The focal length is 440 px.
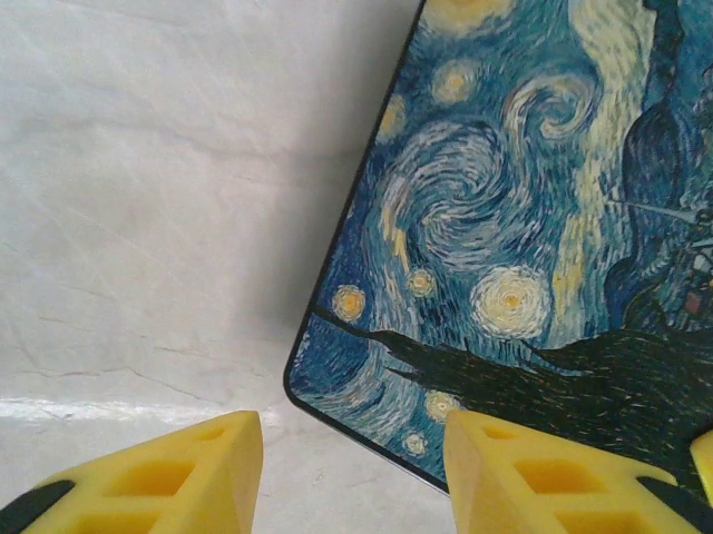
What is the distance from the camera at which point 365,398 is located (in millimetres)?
202

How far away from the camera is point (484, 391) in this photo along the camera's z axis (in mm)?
179

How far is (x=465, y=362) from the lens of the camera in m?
0.184

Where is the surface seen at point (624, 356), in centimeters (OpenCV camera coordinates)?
(10.0, 3.2, 15.8)

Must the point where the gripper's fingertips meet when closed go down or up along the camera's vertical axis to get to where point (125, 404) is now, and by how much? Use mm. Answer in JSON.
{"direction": "down", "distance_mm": 35}

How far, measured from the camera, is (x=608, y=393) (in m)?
0.159

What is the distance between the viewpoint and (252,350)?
0.255 metres

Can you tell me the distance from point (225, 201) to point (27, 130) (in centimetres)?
8.5

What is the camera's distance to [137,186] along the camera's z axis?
200 mm

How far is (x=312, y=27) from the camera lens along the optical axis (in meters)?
0.224

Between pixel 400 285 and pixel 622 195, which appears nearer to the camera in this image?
pixel 622 195

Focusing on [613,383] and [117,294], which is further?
[117,294]

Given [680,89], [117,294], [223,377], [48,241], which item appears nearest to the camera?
[680,89]

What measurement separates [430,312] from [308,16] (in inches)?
6.34

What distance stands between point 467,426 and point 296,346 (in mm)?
146

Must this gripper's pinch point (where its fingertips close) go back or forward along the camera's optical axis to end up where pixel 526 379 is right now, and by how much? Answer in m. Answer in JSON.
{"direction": "forward", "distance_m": 0.079}

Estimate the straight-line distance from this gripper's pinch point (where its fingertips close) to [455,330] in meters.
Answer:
0.104

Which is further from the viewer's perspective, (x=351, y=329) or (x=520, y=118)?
(x=351, y=329)

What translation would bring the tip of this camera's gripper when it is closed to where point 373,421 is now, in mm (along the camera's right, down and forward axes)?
(10, 35, 107)

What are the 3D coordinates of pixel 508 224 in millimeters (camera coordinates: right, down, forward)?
(66, -19, 182)

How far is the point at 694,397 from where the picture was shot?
147 millimetres

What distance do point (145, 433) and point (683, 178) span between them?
271mm

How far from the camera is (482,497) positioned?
69 millimetres

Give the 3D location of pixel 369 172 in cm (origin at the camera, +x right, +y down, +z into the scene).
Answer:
(0.9, -4.6, 21.0)

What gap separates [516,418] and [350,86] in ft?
0.620

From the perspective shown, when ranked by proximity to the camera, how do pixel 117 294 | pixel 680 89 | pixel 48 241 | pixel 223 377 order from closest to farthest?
pixel 680 89 → pixel 48 241 → pixel 117 294 → pixel 223 377

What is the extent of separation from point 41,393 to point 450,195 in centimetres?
20.9
